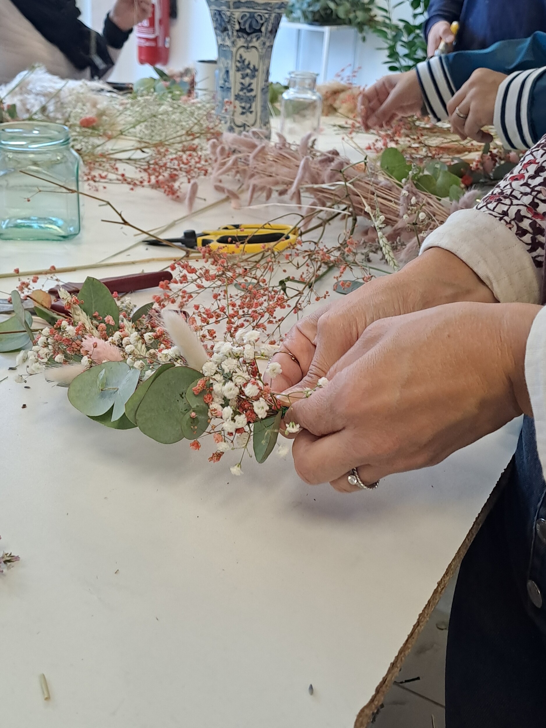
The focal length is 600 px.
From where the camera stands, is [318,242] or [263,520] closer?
[263,520]

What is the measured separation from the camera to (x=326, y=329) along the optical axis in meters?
0.57

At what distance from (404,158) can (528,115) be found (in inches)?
8.4

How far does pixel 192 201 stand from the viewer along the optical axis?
3.66ft

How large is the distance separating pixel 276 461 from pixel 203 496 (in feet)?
0.26

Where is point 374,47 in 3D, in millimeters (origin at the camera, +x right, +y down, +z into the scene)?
(686, -2147, 4094)

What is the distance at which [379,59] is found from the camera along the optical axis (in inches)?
162

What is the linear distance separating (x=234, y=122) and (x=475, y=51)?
53cm

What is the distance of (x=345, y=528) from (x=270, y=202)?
0.87 metres

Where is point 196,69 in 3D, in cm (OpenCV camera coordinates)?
(-23, -87, 179)

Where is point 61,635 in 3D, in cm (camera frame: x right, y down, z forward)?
(-13, 17, 37)

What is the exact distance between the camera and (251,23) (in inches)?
48.5

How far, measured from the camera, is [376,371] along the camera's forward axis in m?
0.45

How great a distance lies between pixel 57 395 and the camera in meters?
0.60

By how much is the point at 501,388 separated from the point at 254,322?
1.08 feet

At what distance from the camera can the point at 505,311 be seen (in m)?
0.45

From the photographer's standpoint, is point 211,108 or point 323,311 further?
point 211,108

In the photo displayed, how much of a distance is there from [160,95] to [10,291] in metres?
0.96

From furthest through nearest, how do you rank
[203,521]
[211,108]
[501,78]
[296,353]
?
[211,108], [501,78], [296,353], [203,521]

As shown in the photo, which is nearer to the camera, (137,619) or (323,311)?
(137,619)

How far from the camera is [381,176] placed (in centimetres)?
101

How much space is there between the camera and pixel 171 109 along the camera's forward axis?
1444mm

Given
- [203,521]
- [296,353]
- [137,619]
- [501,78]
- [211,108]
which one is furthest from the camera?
[211,108]
